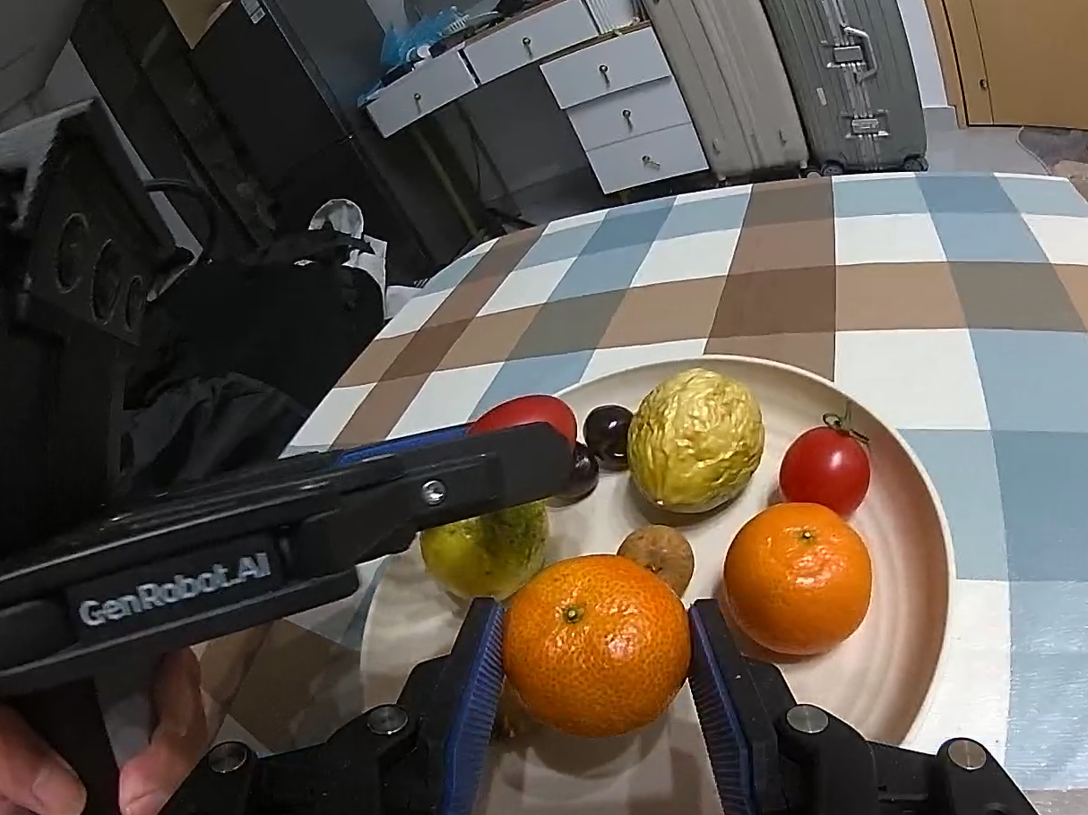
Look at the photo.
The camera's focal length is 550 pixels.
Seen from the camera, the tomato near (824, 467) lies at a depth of 15.3cm.
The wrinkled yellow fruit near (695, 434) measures 4.3cm across.
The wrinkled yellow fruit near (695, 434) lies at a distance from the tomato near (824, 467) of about 4.1cm.
